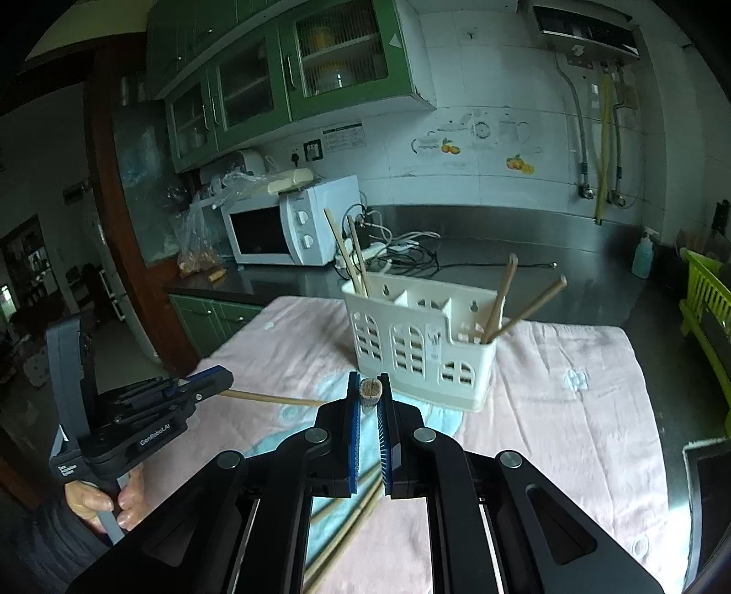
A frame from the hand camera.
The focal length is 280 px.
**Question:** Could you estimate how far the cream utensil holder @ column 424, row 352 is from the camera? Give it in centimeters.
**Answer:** About 31.7 cm

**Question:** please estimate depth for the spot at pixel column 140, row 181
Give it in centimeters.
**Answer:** About 88.2 cm

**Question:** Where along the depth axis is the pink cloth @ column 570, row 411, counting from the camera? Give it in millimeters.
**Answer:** About 282 mm

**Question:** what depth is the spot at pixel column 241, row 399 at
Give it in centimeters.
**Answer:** About 39.8 cm

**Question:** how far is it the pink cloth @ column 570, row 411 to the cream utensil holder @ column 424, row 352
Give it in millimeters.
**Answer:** About 225 mm

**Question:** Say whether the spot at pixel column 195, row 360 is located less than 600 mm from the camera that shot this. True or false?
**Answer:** False

